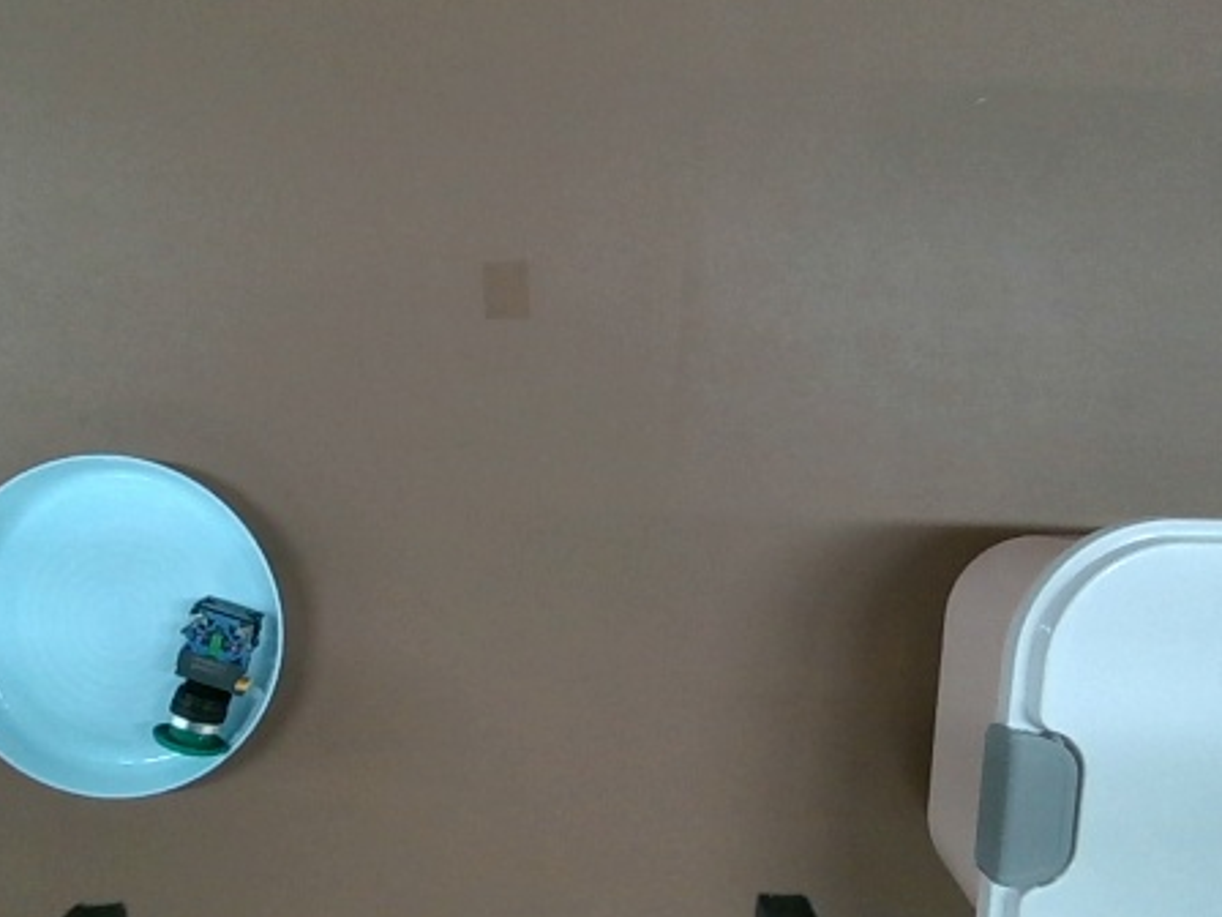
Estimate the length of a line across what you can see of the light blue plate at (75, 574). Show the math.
Actual size ≈ 18.3 cm
Opposite edges: (109, 457), (109, 795)
Size in the image = 795 − 457 = 338 px
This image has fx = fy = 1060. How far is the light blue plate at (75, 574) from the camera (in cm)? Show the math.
Distance = focal length × actual size ÷ size in the image = 1060 × 18.3 ÷ 338 = 57.4 cm
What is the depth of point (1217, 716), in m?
0.422
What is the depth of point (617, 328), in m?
0.560
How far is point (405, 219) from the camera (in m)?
0.554
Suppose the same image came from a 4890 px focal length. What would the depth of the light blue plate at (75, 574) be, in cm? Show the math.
Distance = focal length × actual size ÷ size in the image = 4890 × 18.3 ÷ 338 = 264.8 cm
